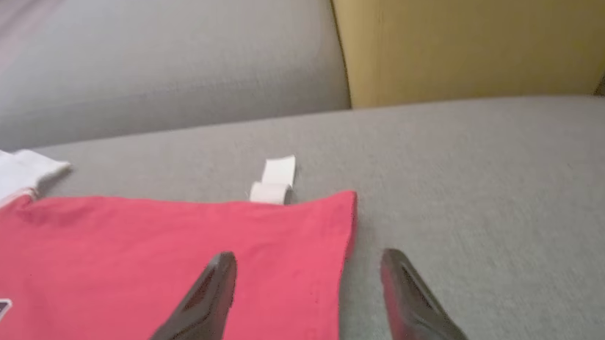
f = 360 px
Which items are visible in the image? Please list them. Red cloth, white tags, grey seat, grey cushion, yellow cushion, gripper fingers
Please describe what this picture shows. A red piece of fabric with small white tags lies on a grey upholstered seat, with grey and yellow cushions behind it and two dark gripper fingers in the foreground.
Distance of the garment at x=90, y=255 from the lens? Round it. approx. 24cm
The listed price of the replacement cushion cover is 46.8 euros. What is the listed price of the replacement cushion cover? 46.8 euros
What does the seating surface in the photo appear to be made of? It appears to be covered in woven fabric upholstery.
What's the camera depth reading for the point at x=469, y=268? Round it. approx. 21cm
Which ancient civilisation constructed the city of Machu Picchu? The Inca civilisation
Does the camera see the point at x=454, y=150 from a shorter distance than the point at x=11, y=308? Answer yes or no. no
